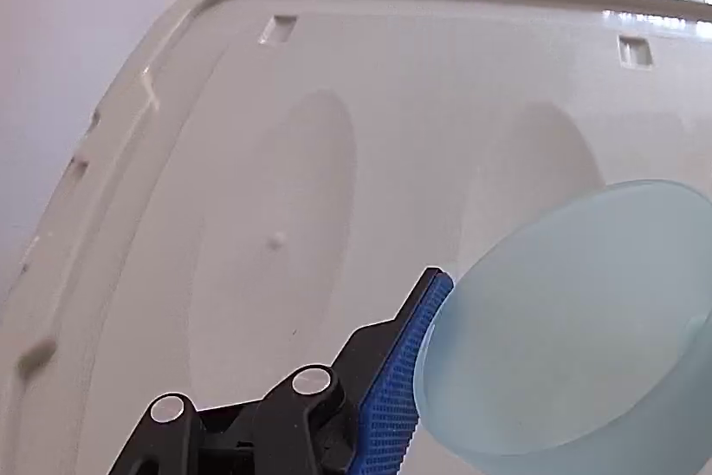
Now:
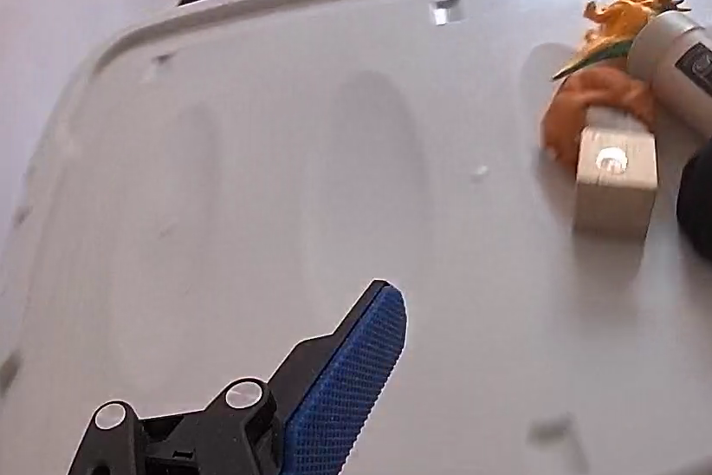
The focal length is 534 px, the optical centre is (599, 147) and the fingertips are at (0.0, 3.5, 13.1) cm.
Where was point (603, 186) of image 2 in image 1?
out of view
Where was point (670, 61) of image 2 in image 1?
out of view
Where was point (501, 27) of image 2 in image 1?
[694, 86]
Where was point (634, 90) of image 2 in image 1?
out of view
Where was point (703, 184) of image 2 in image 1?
out of view
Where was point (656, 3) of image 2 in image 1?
out of view
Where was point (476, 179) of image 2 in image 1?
[669, 266]
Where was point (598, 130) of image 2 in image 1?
out of view
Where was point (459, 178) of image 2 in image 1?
[647, 262]
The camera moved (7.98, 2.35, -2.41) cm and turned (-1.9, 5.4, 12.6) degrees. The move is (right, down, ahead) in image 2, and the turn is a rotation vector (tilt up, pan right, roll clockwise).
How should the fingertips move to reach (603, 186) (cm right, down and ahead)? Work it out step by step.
Same point in image 1: out of view, so can't triangulate
Depth by eye ≈ 22.5 cm
Right of the camera = (x − centre x) × depth ÷ focal length = (603 − 599) × 22.5 ÷ 534 = 0.2 cm
Down from the camera = (y − centre y) × depth ÷ focal length = (186 − 147) × 22.5 ÷ 534 = 1.6 cm
Offset = (right, down, depth) − fingertips = (0.2, 1.6, 22.5) − (0.0, 3.5, 13.1) = (0.2, -1.9, 9.4) cm
If I closed now, would that point be between the fingertips? no
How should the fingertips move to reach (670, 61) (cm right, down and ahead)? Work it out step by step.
Same point in image 1: out of view, so can't triangulate
Depth by eye ≈ 27.4 cm
Right of the camera = (x − centre x) × depth ÷ focal length = (670 − 599) × 27.4 ÷ 534 = 3.6 cm
Down from the camera = (y − centre y) × depth ÷ focal length = (61 − 147) × 27.4 ÷ 534 = -4.4 cm
Offset = (right, down, depth) − fingertips = (3.6, -4.4, 27.4) − (0.0, 3.5, 13.1) = (3.6, -7.9, 14.3) cm
If I closed now, would that point be between the fingertips? no
